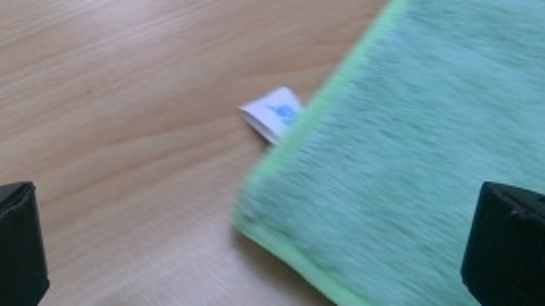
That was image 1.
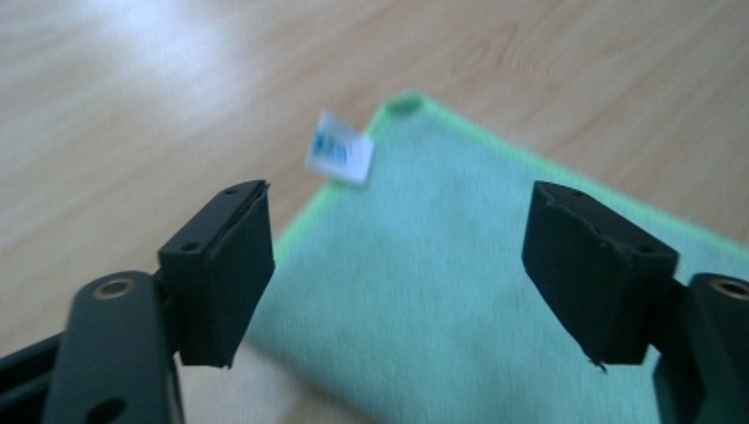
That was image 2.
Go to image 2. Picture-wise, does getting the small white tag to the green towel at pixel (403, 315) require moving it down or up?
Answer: down
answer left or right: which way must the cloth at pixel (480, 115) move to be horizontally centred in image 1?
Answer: left
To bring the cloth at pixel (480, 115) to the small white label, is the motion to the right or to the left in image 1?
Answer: left
